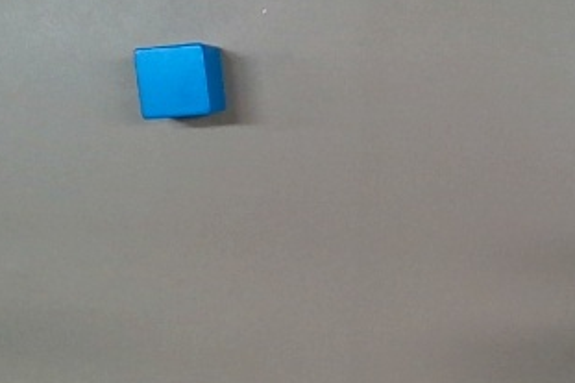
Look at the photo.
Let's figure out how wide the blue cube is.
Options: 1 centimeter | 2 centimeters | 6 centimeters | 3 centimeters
6 centimeters
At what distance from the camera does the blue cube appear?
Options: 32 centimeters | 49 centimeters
49 centimeters
